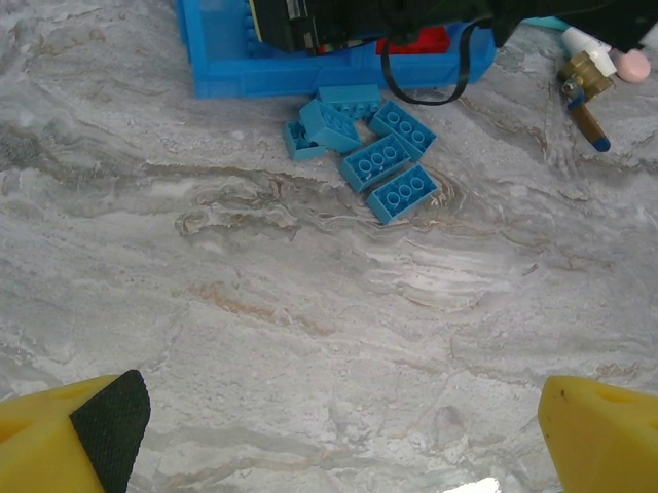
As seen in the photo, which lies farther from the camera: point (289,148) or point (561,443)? point (289,148)
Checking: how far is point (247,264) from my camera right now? around 13.6 inches
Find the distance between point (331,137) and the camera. around 14.3 inches
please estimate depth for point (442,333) around 14.5 inches
